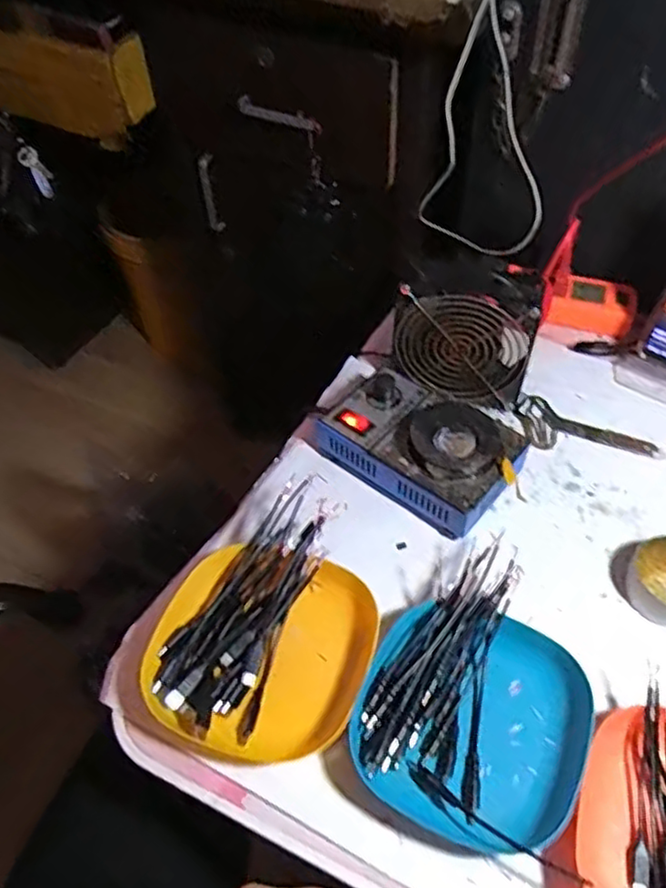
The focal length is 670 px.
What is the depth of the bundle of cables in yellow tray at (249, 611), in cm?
46.5
